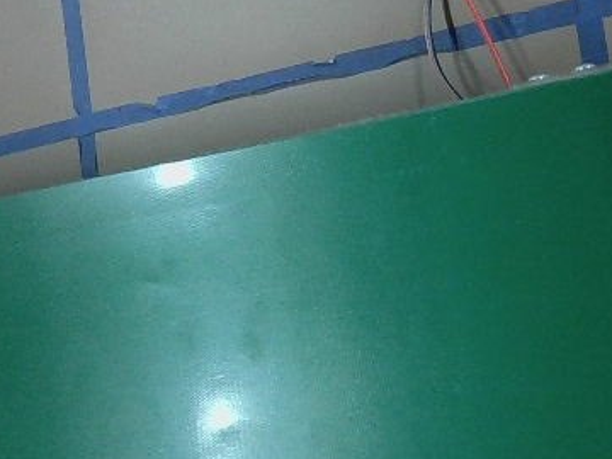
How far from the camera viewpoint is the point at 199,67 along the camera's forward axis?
0.369m

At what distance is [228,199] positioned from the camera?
284 millimetres

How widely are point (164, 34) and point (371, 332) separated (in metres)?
0.191

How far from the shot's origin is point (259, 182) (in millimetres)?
280

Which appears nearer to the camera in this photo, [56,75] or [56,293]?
[56,293]

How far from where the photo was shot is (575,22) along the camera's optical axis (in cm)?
30.2

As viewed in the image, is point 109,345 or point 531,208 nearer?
point 531,208

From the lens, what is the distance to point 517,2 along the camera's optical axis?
311 millimetres

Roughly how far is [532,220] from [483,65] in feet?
0.323

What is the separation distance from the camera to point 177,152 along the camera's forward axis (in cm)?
37.4

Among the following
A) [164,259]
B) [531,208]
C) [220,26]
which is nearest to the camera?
[531,208]

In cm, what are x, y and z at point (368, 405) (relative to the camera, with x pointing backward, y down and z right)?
(-26.4, 5.9, 2.1)

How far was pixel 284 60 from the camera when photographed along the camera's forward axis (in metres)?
0.352

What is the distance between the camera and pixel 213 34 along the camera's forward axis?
1.203 ft

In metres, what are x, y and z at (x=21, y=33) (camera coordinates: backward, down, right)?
(-0.411, -0.099, -0.143)

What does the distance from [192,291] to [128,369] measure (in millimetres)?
41

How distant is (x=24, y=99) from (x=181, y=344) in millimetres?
186

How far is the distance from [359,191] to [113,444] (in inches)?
5.35

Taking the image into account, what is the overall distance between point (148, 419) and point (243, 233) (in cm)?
7.9

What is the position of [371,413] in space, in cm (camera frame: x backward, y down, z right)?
(-26.3, 6.2, 2.2)

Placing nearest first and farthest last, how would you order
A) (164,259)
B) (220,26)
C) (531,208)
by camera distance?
(531,208) < (164,259) < (220,26)

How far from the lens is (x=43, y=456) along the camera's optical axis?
1.036 feet

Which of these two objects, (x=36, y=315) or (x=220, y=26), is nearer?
(x=36, y=315)
